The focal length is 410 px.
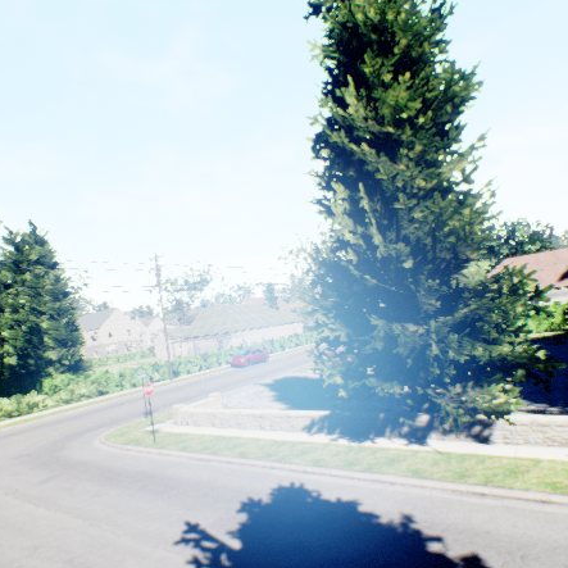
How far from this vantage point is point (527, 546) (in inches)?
270

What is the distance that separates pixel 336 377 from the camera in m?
12.4

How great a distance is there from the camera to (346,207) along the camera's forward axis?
12918 mm

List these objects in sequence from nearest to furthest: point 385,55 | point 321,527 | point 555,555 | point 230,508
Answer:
point 555,555
point 321,527
point 230,508
point 385,55

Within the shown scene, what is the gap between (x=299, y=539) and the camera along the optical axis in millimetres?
7611

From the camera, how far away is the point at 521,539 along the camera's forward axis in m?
7.08

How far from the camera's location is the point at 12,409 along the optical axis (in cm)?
2540

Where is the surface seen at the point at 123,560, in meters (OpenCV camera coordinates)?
(-3.08, 5.33, 7.33)

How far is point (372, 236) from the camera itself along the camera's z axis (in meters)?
12.9

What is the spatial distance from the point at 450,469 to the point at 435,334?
3309 millimetres

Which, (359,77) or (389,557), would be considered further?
(359,77)

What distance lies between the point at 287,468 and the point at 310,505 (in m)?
2.41

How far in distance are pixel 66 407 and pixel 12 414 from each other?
11.3ft

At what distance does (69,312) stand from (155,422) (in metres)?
27.8

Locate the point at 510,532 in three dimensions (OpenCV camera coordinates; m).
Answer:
(3.85, 4.30, 7.30)

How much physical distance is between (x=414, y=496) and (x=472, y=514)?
124 centimetres

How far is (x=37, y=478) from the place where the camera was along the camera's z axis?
12.7m

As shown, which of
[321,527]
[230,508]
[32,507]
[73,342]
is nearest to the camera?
[321,527]

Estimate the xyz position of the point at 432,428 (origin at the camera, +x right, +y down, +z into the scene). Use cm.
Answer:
(424, 424, 1222)

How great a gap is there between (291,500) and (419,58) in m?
12.6

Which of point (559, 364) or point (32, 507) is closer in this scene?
point (32, 507)

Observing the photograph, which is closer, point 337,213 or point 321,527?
point 321,527

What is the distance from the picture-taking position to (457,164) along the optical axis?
12849 millimetres
